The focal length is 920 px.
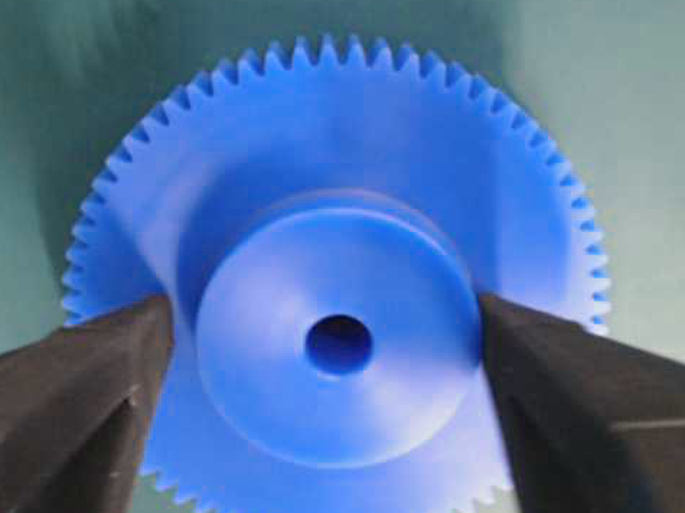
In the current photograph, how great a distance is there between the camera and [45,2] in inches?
6.60

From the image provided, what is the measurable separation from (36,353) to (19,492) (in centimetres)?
3.1

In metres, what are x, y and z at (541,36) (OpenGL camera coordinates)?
(0.037, 0.041, -0.171)

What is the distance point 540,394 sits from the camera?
5.05 inches

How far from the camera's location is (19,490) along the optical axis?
0.312 ft

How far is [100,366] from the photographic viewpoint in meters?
0.122

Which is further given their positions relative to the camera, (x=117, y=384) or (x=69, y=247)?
(x=69, y=247)

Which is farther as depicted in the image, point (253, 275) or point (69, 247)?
point (69, 247)

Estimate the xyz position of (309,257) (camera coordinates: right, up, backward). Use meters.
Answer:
(-0.006, 0.000, -0.159)

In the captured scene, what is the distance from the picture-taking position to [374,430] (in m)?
0.170

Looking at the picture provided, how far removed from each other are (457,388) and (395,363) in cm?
1.2

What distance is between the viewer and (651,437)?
3.81 inches

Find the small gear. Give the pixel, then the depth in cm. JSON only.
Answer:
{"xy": [336, 409], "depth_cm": 16.9}

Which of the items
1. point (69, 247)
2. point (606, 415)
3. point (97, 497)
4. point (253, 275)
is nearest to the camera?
point (606, 415)

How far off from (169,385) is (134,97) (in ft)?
0.181

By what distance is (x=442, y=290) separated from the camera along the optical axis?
0.530 ft

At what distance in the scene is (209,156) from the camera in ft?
0.534
